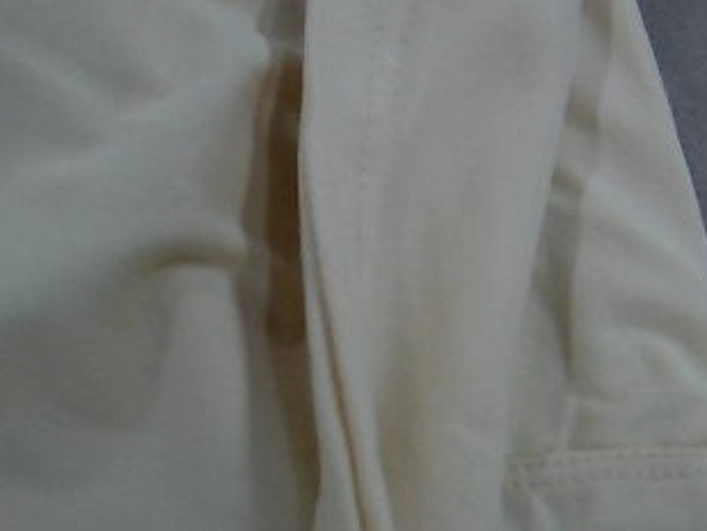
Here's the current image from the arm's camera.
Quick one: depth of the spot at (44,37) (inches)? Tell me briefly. Its depth is about 8.2 inches.
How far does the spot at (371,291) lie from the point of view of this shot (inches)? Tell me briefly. Depth: 7.4 inches.
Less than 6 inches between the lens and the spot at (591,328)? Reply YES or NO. NO
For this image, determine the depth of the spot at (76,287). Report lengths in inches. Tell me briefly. The spot at (76,287) sits about 7.4 inches away.
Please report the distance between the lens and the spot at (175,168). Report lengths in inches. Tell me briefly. 7.8 inches.
